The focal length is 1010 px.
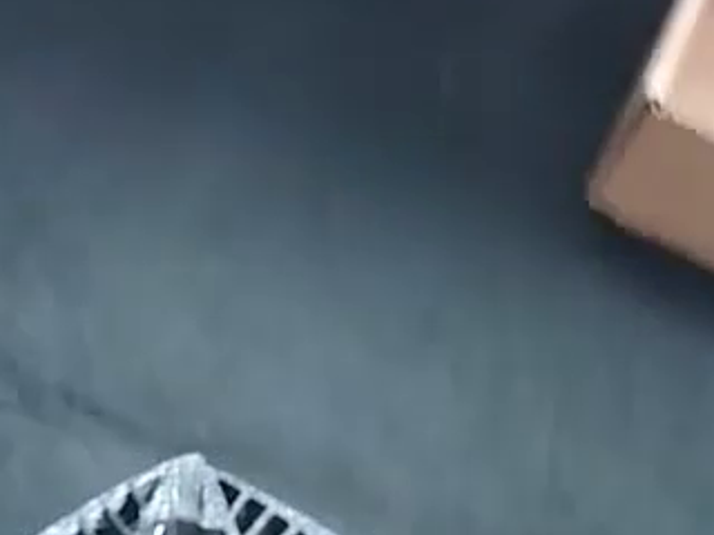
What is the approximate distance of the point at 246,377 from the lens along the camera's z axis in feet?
0.788

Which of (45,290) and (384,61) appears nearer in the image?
(45,290)

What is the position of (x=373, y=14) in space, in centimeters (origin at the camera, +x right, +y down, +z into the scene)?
(0.5, -8.7, 35.5)

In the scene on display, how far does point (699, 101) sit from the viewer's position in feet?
1.141

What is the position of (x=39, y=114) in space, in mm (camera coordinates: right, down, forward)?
(-87, -42, 274)

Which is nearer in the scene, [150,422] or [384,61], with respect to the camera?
[150,422]

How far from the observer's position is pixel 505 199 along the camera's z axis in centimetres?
31.5

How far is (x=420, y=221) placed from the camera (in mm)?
296

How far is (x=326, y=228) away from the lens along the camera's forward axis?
0.926ft

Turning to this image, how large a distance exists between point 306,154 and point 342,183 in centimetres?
1.4

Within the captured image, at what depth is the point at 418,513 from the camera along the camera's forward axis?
0.232m

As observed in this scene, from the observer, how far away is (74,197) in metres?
0.259

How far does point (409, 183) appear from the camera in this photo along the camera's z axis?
1.002 feet

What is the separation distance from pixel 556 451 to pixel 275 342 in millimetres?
76

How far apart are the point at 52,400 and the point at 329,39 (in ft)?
0.554

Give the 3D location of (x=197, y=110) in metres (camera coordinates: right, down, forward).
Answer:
(-0.047, -0.046, 0.296)

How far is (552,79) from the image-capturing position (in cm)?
36.6

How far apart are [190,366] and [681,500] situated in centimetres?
12.9

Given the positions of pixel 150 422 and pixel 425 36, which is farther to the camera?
pixel 425 36

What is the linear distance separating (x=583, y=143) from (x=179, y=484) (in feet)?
0.836

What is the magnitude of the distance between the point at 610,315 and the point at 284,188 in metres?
0.100
